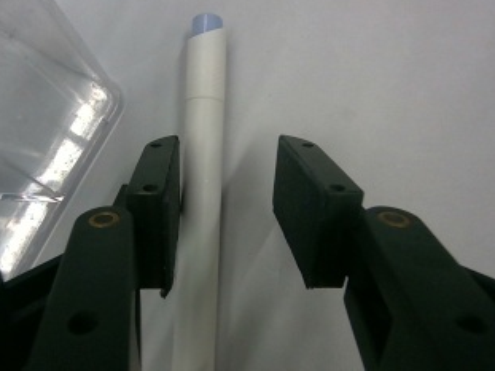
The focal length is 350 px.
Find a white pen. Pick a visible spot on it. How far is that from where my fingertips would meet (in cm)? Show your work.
Where the fingertips would meet: at (234, 186), depth ≈ 11.2 cm
White pen: at (194, 293), depth ≈ 10.4 cm
Ahead = object depth - fingertip depth = 10.4 - 11.2 = -0.8 cm
Right of the fingertips ≈ -1.3 cm
Down from the fingertips ≈ 3.2 cm
Straight-line distance = √(ahead² + right² + down²) = √((-0.8)² + (-1.3)² + 3.2²) = 3.5 cm
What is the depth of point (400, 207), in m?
0.116
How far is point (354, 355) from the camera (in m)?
0.112
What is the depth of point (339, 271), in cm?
8.0
